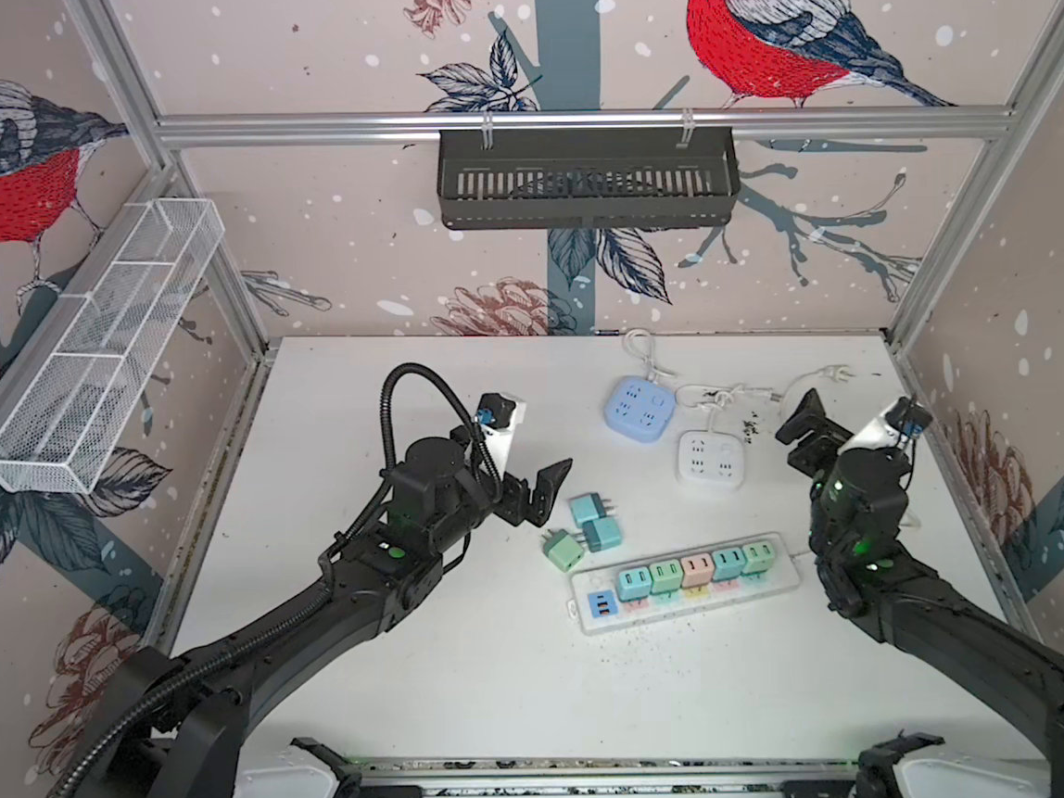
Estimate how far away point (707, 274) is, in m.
1.178
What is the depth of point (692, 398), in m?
1.143
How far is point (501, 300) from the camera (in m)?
1.221
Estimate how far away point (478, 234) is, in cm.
111.9
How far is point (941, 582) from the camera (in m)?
0.614
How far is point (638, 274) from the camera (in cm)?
119.1
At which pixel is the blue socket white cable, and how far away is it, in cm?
(651, 369), 116.5 cm
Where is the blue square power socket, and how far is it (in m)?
(636, 407), 1.089 m
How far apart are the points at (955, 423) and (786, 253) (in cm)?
39.2
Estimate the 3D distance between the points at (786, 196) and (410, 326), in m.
0.689
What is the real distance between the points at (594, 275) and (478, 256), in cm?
20.5
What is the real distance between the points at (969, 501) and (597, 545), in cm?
61.3
